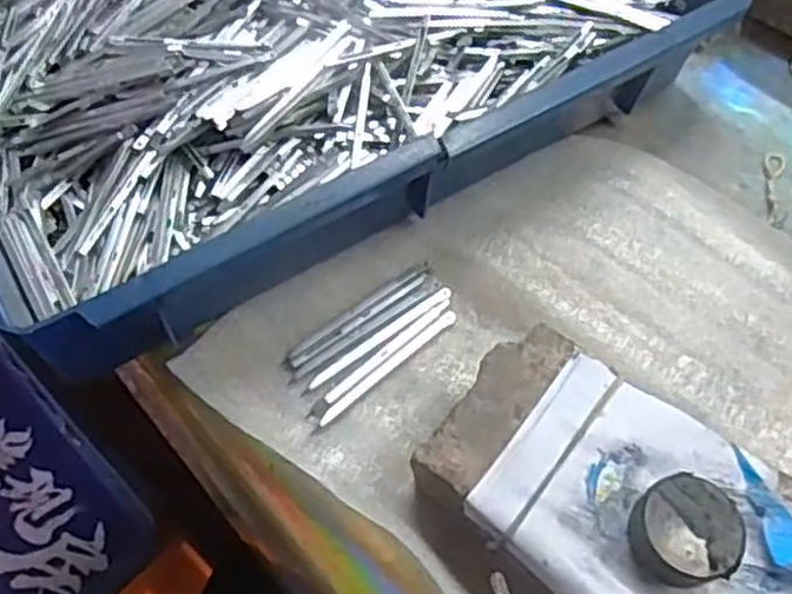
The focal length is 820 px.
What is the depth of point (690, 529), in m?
0.308
